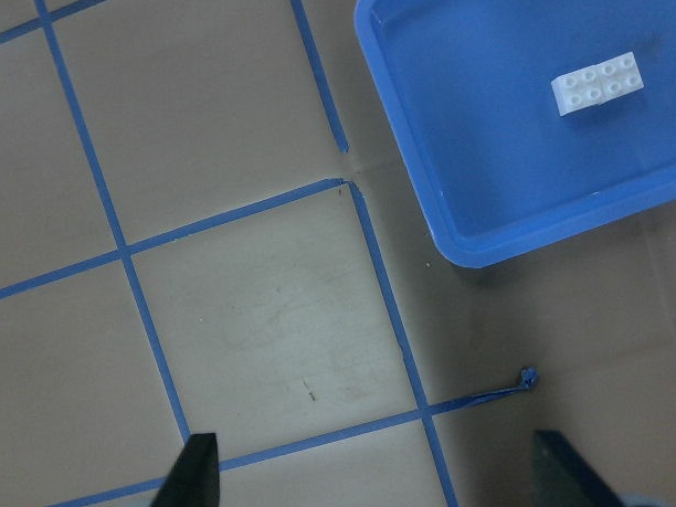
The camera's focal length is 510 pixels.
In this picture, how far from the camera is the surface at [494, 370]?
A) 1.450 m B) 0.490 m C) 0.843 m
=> B)
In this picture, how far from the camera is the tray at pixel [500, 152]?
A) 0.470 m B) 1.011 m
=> A)
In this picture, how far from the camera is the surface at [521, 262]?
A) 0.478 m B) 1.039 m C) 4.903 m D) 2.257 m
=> A)
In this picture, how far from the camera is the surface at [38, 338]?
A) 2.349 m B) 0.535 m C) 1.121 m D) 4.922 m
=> B)
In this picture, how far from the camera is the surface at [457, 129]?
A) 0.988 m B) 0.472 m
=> B)
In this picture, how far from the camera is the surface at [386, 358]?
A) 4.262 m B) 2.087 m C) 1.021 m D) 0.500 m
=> D)
